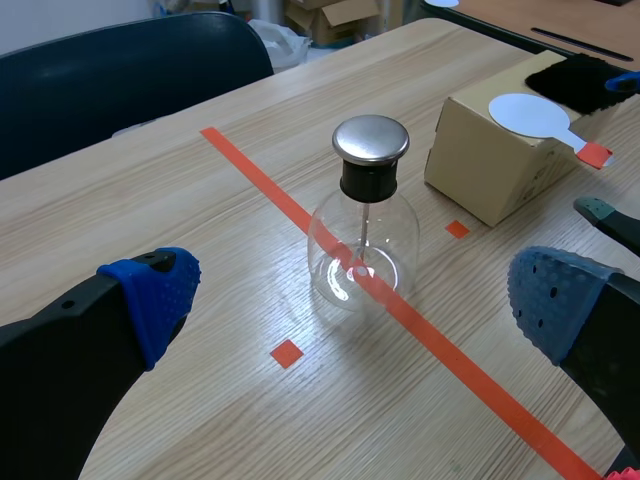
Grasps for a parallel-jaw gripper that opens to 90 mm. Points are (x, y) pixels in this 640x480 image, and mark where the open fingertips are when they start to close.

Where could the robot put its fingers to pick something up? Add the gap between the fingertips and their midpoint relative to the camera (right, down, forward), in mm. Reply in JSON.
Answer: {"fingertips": [[322, 188], [415, 168]], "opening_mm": 69, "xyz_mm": [32, -48, 269]}

